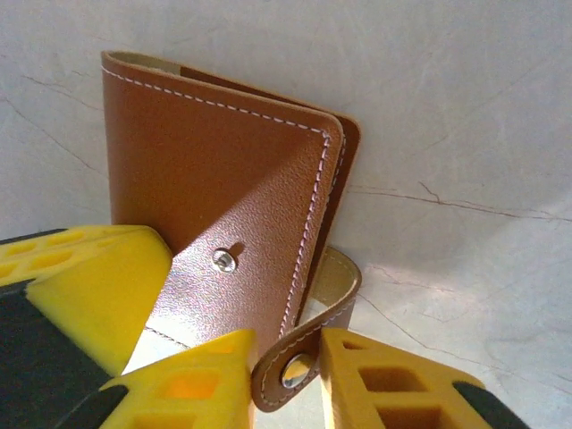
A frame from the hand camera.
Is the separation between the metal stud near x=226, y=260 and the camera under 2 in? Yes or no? no
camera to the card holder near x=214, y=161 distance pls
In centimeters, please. about 9.3 cm
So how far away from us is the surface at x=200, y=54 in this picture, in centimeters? about 10.4 cm
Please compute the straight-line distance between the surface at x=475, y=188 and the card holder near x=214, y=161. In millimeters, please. about 69 mm
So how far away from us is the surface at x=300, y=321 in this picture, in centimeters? about 11.1 cm
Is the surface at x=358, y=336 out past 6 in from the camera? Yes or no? no
